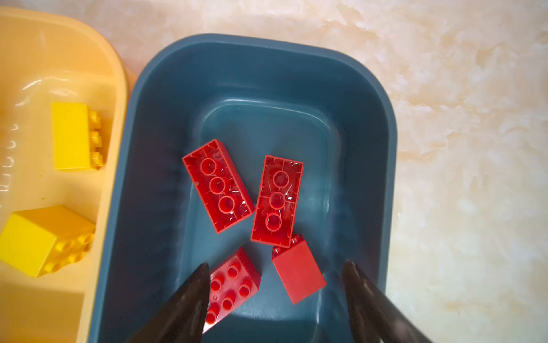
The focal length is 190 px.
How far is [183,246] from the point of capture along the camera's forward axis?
17.1cm

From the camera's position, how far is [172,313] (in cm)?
6.3

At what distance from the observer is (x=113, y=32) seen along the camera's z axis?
0.185 metres

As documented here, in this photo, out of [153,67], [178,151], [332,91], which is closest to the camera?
[153,67]

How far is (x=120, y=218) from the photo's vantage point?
113 mm

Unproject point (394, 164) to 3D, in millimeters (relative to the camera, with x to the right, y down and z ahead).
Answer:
(70, 0, 114)

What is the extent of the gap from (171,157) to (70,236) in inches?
3.83

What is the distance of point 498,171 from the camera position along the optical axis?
180 mm

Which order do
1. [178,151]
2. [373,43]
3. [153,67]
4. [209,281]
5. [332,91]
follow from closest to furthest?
[209,281] < [153,67] < [332,91] < [178,151] < [373,43]

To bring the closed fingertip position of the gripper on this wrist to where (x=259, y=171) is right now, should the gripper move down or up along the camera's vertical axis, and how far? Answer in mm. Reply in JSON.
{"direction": "up", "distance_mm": 44}

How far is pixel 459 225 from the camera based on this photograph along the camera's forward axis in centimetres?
17.7

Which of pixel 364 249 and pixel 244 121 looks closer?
pixel 364 249

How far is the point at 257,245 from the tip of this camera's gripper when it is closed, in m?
0.082

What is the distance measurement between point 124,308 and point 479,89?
0.337 m

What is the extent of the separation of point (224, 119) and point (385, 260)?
0.519ft

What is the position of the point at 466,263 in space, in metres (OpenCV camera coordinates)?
(0.174, 0.086, 0.175)

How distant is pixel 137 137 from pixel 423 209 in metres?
0.236

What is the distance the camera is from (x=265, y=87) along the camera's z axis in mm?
159

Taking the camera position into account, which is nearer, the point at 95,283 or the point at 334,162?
the point at 95,283

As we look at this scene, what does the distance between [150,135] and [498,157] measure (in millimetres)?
299

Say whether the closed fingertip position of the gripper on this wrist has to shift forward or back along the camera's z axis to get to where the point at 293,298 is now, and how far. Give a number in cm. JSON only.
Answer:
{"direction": "forward", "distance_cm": 6.1}

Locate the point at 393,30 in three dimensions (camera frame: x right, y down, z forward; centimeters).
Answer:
(11.4, -12.2, 18.7)

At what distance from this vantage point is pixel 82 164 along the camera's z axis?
0.147m

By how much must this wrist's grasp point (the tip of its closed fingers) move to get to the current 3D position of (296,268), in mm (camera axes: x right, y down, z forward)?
(17, 30, 62)

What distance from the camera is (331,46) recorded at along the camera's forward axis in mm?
186

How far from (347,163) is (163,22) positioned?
215 millimetres
